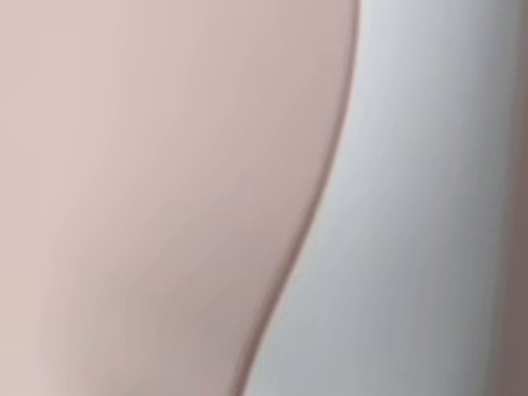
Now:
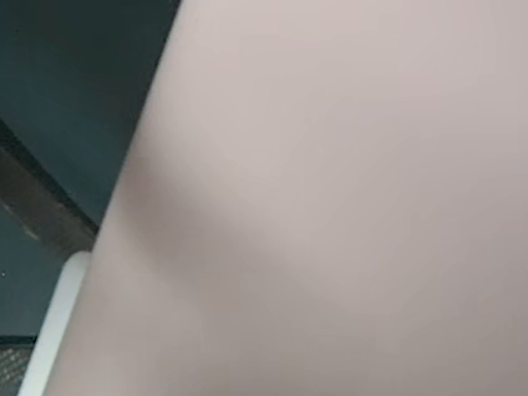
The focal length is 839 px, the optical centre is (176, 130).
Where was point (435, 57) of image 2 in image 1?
out of view
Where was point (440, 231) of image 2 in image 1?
out of view
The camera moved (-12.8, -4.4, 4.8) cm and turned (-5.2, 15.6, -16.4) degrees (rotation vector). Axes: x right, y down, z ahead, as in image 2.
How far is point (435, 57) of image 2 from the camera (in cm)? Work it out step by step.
In image 1: out of view, so can't triangulate
Estimated depth: about 10.6 cm
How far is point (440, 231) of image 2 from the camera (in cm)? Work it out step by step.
In image 1: out of view, so can't triangulate
Estimated depth: about 10.2 cm
